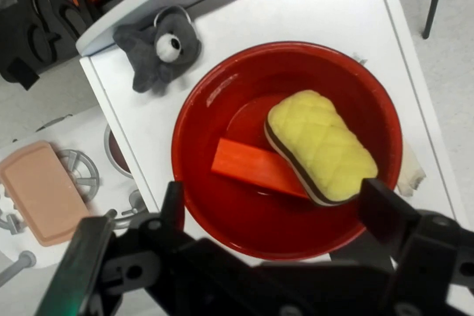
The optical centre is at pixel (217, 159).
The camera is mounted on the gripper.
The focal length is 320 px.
What is the position of the grey plush animal in millimetres, measured from the camera along the axes x right, y down, z forward?
=> (-36, -80, 233)
how far is the yellow plushy from the camera along each axis (x right, y down, z forward)? give three numbers in millimetres.
=> (74, -12, 222)
